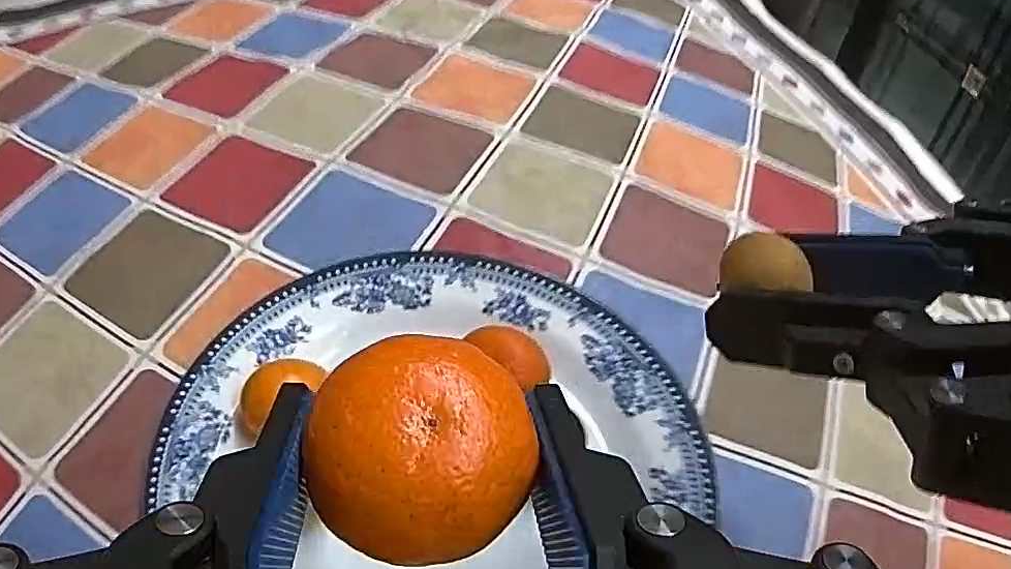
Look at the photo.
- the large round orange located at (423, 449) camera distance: 8.5 centimeters
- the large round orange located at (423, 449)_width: 3.6 centimeters
